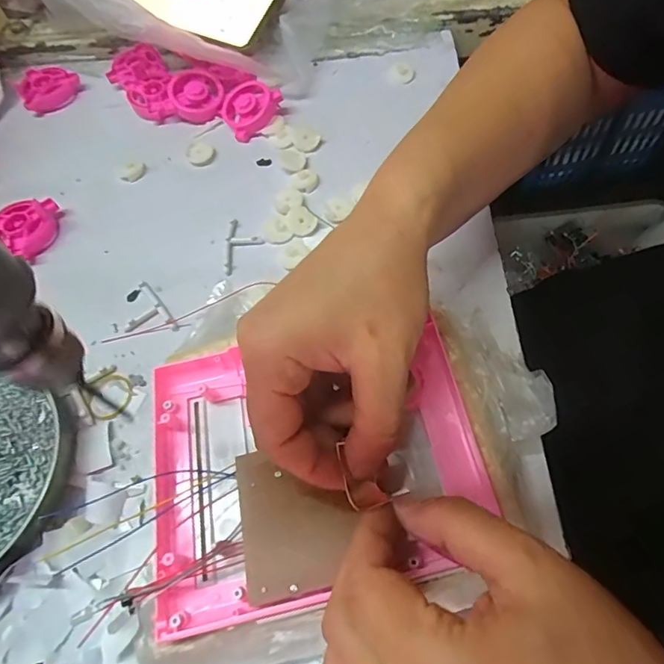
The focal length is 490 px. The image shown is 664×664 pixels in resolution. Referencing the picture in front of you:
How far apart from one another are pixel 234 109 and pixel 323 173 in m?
0.11

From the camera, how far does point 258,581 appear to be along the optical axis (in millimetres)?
234

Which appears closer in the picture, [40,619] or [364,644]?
[364,644]

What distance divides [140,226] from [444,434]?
0.937 ft

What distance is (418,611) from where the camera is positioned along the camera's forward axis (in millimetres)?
164

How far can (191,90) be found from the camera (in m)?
0.43

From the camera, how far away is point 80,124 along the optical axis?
0.45 metres

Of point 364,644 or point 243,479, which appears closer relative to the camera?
point 364,644

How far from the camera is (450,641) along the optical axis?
0.15 meters

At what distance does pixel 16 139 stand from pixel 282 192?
26.5cm

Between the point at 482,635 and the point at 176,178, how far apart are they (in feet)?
1.25

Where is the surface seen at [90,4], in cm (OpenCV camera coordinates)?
(-19.6, -26.7, 38.5)

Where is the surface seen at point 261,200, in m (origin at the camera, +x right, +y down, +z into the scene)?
(-0.056, -0.106, 0.383)

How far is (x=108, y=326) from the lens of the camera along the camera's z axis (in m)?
0.35

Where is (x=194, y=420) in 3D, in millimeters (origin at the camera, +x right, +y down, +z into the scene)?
(-77, 48, 282)

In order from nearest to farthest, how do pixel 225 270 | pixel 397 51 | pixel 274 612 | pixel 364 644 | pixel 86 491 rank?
pixel 364 644 < pixel 274 612 < pixel 86 491 < pixel 225 270 < pixel 397 51

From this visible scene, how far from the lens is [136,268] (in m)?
0.37

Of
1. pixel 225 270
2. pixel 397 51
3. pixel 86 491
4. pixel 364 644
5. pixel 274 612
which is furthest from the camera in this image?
pixel 397 51

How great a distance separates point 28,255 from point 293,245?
20.6 cm

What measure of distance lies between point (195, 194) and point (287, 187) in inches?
3.02

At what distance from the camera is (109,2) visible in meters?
0.39

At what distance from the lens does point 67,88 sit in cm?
46.5

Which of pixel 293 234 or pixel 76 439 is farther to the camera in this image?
pixel 293 234
